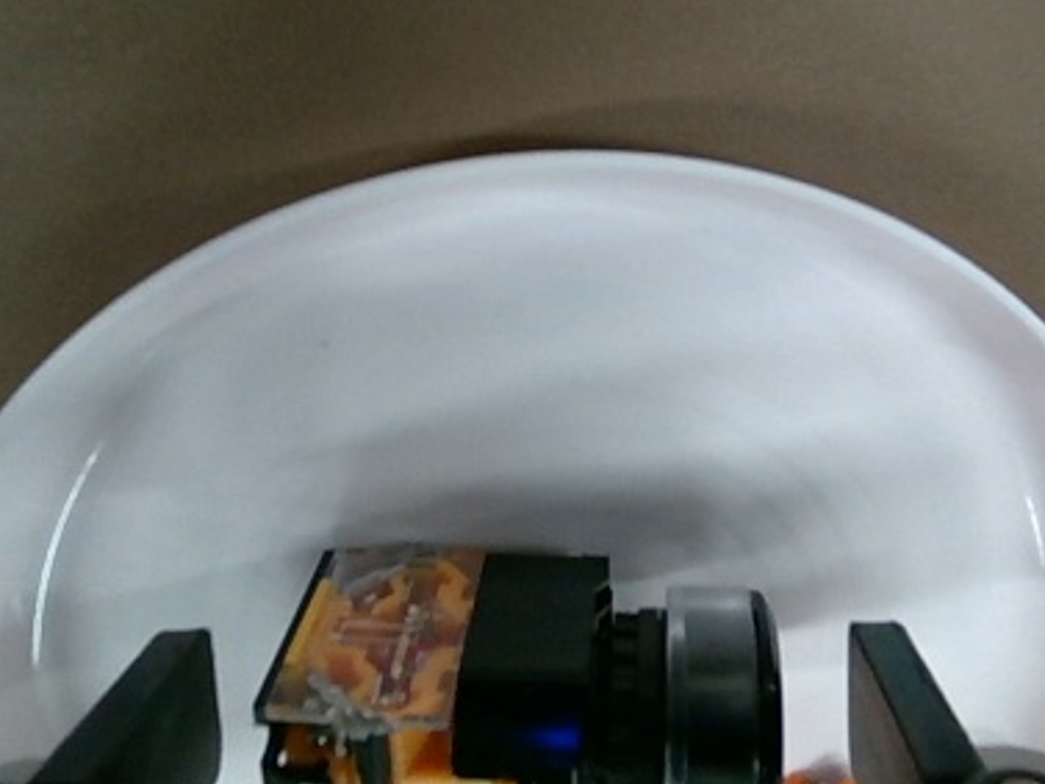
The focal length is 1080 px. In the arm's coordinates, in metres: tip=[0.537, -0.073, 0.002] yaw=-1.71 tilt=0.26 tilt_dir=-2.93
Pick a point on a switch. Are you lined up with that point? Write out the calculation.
Switch: at (503, 699)
Spot straight below the gripper: (531, 643)
Offset right in the image ~ -0.004 m
Offset up in the image ~ 0.010 m (as if seen from straight overhead; perspective puts the point's pixel below the landing spot)
Image right, in the arm's axes = (cos(yaw), sin(yaw)) = (cos(-1.71), sin(-1.71)) = (-0.139, -0.990)
Image up, in the arm's axes = (-sin(yaw), cos(yaw)) = (0.990, -0.139)
Move = offset right * image right + offset up * image up = -0.004 * (-0.139, -0.990) + 0.010 * (0.990, -0.139) = (0.010, 0.003) m
New position = tip + move = (0.537, -0.073) + (0.010, 0.003) = (0.547, -0.070) m
Distance to move = sqrt(0.010**2 + 0.003**2) = 0.010 m
Lined up (within 0.02 m)? 0.010 < 0.02, so yes
